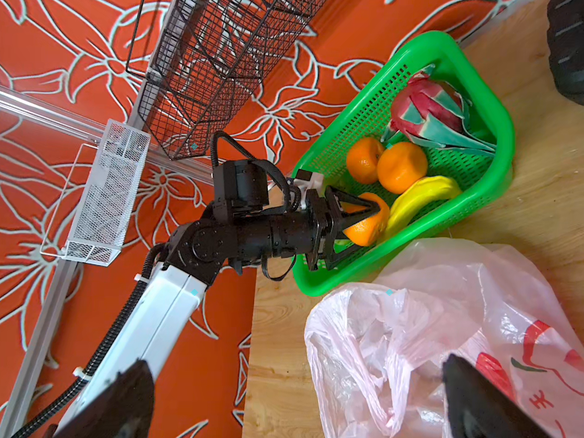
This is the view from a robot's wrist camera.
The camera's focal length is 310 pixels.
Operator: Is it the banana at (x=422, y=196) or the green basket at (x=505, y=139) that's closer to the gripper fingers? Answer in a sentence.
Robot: The green basket, it's closer.
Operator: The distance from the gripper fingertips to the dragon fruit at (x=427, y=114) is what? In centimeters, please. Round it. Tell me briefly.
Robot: roughly 39 centimeters
